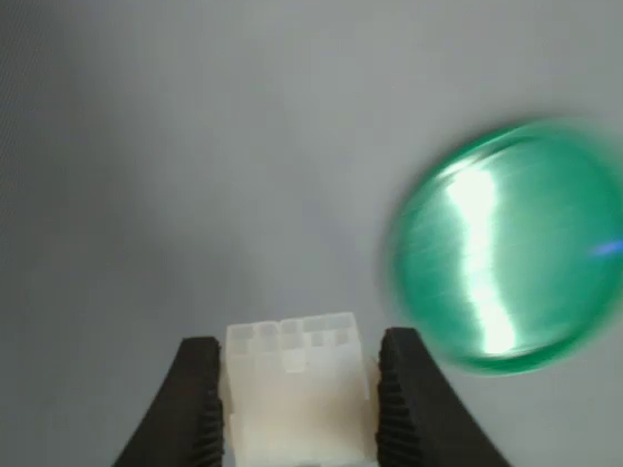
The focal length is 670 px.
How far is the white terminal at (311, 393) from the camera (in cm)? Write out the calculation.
Physical span: about 2.5 cm
Edges: (224, 403), (369, 387)
Span in pixels = sqrt((369 - 224)^2 + (403 - 387)^2) = 146 px
Depth = focal length * physical span / span in pixels = 670 * 2.5 / 146 = 11.5 cm
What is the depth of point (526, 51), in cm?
22.8
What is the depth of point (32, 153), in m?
0.216
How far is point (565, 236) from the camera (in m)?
0.251
